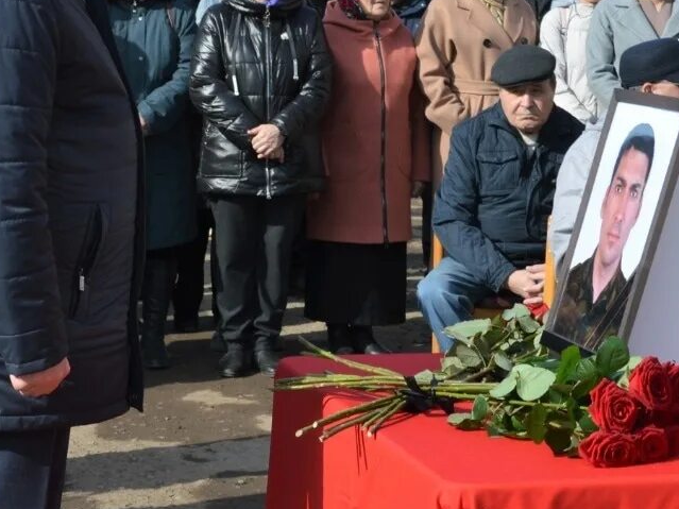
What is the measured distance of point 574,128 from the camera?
7.38 m

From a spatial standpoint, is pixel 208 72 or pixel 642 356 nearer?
pixel 642 356

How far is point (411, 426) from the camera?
3.71 metres

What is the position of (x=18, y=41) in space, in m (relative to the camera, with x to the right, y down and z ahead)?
(-0.62, -0.41, 3.36)

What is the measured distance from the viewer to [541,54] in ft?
23.1

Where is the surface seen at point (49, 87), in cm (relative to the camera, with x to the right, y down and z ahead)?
(-57, -33, 342)

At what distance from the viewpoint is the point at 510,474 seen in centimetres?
336

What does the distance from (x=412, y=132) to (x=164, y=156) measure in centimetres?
121

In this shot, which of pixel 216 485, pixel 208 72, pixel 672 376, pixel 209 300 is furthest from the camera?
pixel 209 300

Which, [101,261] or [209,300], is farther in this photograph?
[209,300]

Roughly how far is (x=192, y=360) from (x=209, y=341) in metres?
0.44

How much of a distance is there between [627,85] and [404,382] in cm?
269

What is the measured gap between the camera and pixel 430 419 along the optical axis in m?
3.79

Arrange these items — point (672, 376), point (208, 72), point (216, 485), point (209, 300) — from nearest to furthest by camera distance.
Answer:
1. point (672, 376)
2. point (216, 485)
3. point (208, 72)
4. point (209, 300)

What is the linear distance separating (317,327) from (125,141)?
18.6 feet

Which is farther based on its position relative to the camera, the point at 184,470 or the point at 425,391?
the point at 184,470

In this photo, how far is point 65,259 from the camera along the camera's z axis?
3587 millimetres

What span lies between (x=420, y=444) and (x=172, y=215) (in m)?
5.10

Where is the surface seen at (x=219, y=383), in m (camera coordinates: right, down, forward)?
(-0.55, 0.59, 8.09)

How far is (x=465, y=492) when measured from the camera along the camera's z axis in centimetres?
323

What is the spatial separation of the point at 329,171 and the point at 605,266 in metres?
4.45

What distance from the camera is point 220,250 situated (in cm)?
823

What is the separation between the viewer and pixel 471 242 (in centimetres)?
718
